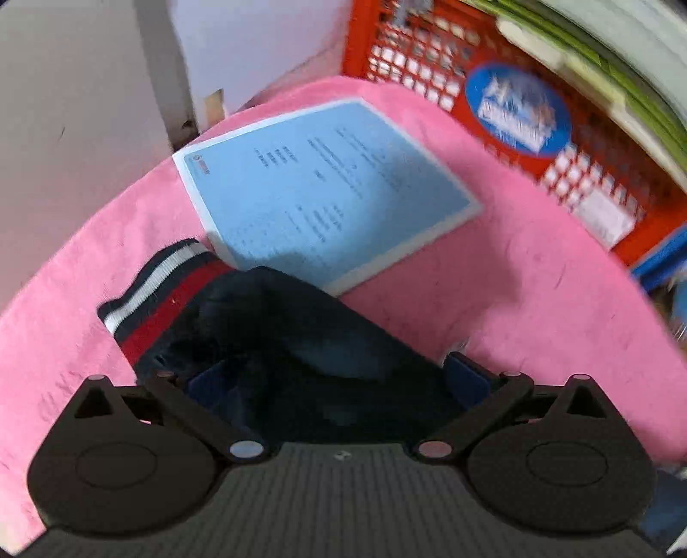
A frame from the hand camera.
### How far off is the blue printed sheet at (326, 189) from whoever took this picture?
about 0.183 m

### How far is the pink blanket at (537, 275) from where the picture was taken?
about 0.181 m

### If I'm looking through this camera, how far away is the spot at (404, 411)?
about 0.127 m

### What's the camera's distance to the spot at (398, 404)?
about 0.129 m

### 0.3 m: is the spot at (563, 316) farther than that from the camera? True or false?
false

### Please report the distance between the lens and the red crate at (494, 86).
about 0.216 m

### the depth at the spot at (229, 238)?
about 0.161 m

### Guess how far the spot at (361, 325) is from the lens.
about 0.142 m

